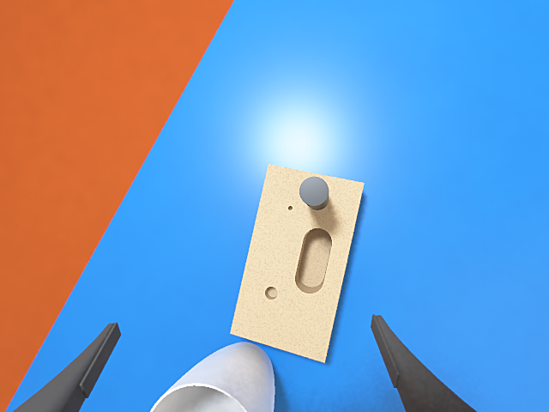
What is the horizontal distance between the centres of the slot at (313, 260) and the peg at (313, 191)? 5.7 cm
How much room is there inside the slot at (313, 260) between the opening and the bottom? 3.1 cm
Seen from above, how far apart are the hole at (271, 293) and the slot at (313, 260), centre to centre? 5.0 cm
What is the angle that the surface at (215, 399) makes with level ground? 77 degrees
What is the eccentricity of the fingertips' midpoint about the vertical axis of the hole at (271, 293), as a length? 3.7 cm
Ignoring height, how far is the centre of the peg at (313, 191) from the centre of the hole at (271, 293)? 9.8 cm
